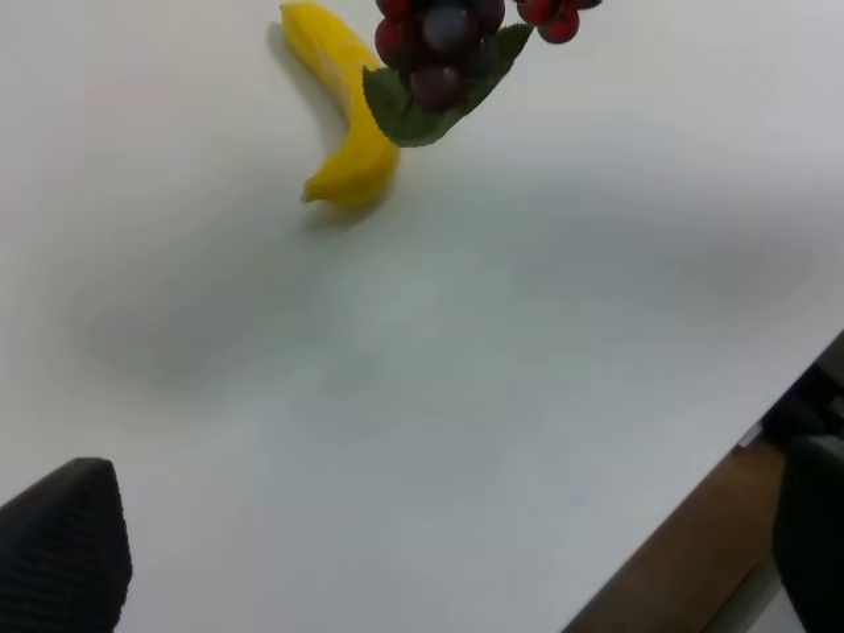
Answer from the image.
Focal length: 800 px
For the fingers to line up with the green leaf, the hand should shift 0.009 m left.
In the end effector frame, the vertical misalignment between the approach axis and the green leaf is 0.019 m up.
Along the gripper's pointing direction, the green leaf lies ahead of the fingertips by 0.206 m.
